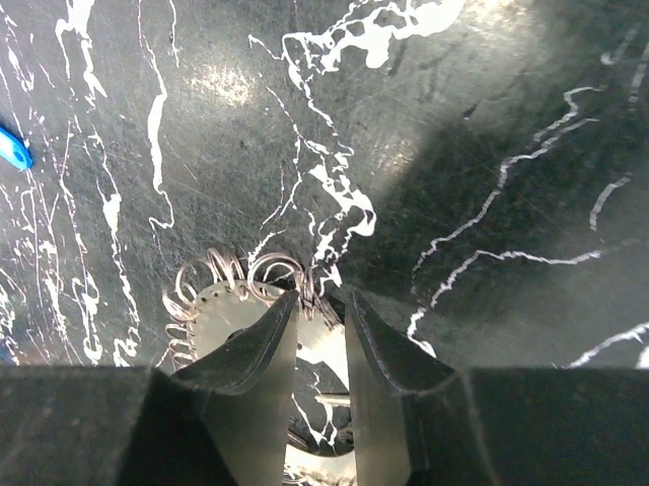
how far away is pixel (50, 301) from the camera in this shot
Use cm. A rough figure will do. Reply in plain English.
Pixel (50, 301) lies at roughly 33 centimeters from the camera.
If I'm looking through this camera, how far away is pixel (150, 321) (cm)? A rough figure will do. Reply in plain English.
Relative to the camera, pixel (150, 321) sits at a depth of 26 centimeters.
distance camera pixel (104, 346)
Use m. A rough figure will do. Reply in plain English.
The distance from the camera to pixel (104, 346) is 0.32 meters.
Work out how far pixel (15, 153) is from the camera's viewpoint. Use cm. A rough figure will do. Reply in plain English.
From where the picture was taken, pixel (15, 153) is about 23 centimeters away.
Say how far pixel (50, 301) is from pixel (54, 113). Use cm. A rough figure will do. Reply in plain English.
Between pixel (50, 301) and pixel (54, 113), the distance is 19 centimeters.
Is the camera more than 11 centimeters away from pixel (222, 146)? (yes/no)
yes
